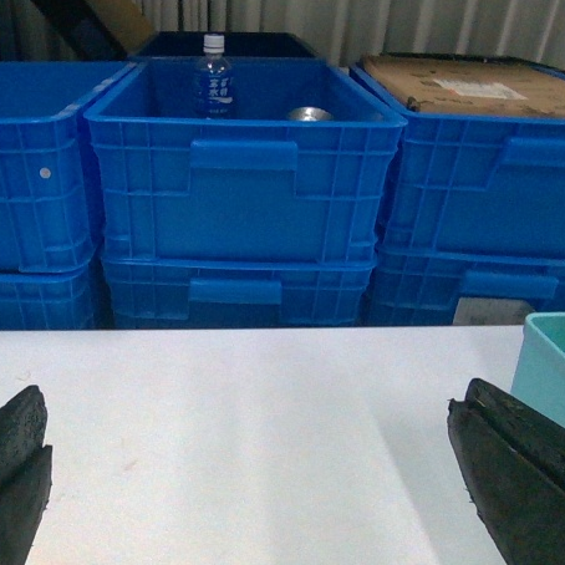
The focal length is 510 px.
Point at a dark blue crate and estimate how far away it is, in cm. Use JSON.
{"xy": [503, 186], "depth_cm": 54.3}
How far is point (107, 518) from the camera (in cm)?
35.2
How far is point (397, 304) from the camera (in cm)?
62.9
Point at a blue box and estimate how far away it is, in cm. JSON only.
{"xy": [254, 186], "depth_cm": 51.3}
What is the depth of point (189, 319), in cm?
60.2
